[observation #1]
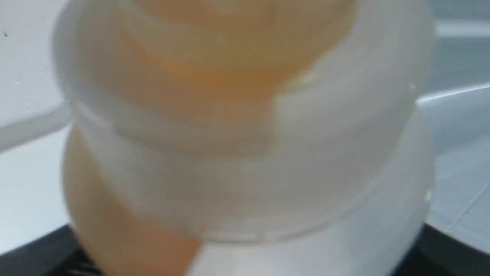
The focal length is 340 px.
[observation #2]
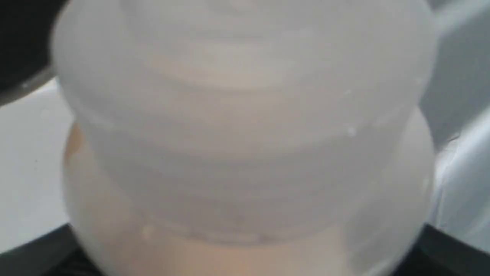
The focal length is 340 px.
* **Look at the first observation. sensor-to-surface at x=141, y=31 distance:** 0.326 m
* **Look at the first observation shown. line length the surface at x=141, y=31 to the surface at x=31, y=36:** 0.099 m
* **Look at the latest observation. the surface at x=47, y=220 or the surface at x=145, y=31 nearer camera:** the surface at x=47, y=220
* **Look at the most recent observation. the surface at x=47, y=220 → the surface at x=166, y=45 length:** 0.179 m
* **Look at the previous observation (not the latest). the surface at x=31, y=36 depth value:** 0.248 m
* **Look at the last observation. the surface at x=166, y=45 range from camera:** 0.325 m
